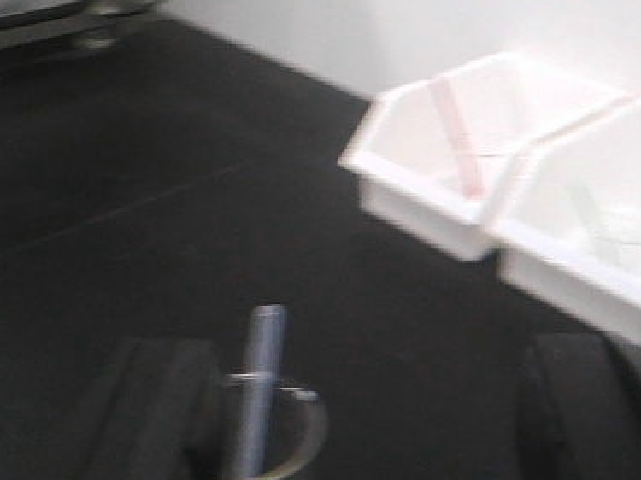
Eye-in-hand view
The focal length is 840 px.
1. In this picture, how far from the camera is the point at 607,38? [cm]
82 cm
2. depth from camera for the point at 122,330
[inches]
26 in
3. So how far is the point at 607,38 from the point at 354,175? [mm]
302 mm
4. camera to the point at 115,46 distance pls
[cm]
123 cm
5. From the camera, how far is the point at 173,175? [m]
0.89 m
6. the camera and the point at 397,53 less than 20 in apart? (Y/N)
N
